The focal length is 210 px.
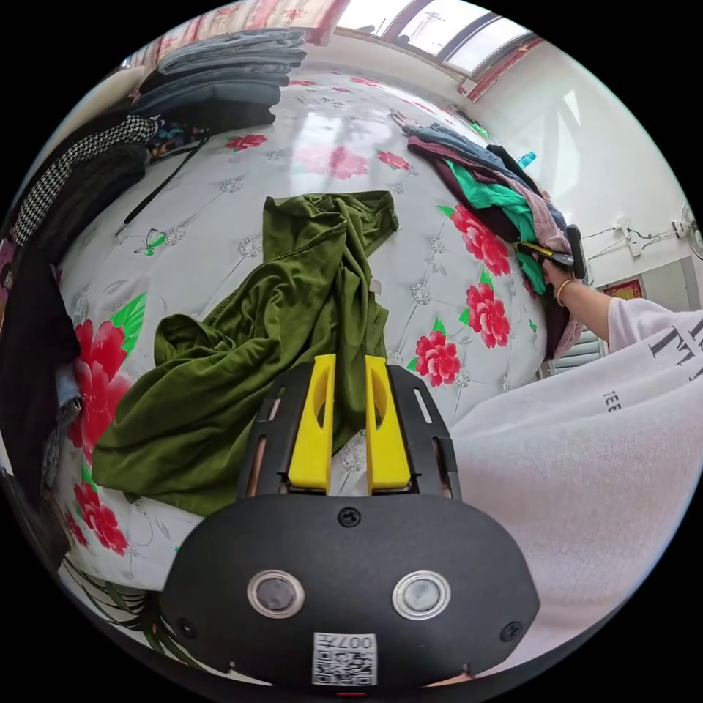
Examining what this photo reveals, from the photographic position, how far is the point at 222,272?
0.199m

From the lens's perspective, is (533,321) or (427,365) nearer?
(427,365)

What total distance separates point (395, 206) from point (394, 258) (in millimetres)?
121

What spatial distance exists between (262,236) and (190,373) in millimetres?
186

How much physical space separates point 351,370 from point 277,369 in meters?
0.072

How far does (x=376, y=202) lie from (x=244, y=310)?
0.838ft

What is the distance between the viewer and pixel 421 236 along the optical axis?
304mm

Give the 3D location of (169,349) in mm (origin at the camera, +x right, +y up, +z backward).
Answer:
(-189, 8, -160)

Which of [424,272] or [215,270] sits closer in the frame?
[215,270]

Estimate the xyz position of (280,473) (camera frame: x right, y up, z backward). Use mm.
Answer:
(-25, -40, -61)

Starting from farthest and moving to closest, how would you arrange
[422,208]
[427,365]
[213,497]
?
[422,208] > [427,365] > [213,497]

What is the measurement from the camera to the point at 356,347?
0.683 ft

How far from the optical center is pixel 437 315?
0.287 m

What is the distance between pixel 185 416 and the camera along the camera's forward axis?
144 mm

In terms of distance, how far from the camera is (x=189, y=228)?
0.188m

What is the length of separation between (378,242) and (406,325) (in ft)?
0.427

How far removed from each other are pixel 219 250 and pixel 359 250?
174 millimetres

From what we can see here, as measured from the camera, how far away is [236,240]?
0.209 m

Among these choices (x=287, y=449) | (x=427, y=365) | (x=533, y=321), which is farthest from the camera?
(x=533, y=321)

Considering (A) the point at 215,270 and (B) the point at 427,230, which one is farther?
(B) the point at 427,230

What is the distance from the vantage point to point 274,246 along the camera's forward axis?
0.715 feet

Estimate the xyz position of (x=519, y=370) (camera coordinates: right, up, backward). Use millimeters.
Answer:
(336, -26, -337)

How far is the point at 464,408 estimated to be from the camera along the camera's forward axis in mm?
272
